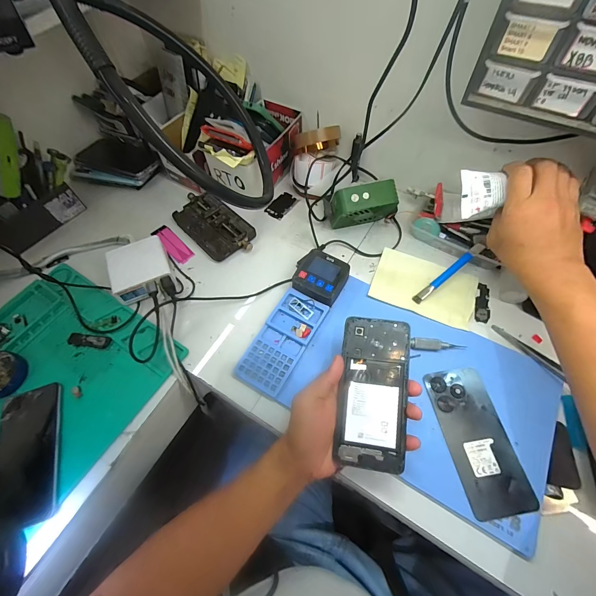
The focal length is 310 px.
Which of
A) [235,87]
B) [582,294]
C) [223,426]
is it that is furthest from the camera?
[223,426]

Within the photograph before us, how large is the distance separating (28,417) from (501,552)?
38.62 inches

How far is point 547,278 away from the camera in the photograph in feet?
1.07

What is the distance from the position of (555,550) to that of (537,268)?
0.956 feet

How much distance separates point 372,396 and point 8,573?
0.35 m

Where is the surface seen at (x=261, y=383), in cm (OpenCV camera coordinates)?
(-4.8, 11.3, 40.5)

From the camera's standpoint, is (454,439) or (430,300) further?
(430,300)

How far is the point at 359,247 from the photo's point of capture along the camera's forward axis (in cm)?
52.6

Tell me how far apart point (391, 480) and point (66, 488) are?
39.1cm

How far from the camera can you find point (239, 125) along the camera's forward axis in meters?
0.48

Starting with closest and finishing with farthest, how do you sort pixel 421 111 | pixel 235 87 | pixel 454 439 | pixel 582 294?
pixel 582 294 < pixel 454 439 < pixel 421 111 < pixel 235 87

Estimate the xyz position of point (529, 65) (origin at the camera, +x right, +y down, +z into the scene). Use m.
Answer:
(0.215, -0.216, 0.284)

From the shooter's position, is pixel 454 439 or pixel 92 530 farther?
pixel 92 530

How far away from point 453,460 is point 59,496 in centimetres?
47.1

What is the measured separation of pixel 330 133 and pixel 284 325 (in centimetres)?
34.6

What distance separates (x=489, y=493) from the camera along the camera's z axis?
0.34 metres

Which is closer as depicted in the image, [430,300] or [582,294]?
[582,294]

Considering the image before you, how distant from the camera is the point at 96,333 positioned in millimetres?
463

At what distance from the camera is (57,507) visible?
1.187 ft

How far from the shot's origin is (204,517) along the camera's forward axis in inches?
13.22

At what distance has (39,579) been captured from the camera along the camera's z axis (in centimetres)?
35.9

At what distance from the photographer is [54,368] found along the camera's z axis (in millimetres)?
437

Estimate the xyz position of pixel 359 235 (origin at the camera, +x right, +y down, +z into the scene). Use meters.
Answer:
(0.108, -0.111, 0.541)
